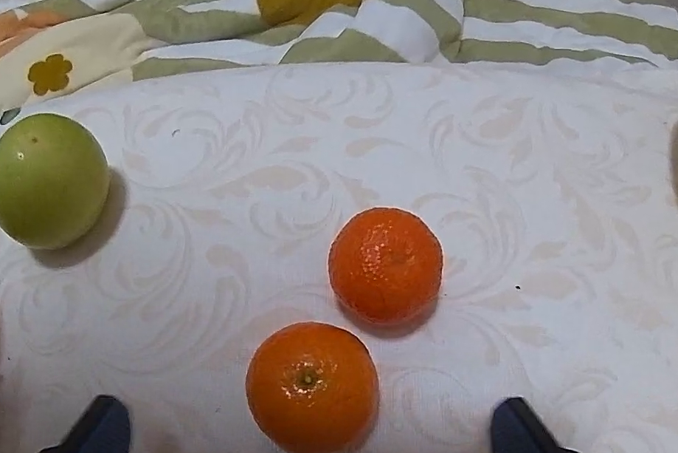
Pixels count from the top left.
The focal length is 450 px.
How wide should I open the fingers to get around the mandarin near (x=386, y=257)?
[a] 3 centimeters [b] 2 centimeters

[a] 3 centimeters

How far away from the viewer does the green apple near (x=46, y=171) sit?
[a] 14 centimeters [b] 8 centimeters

[a] 14 centimeters

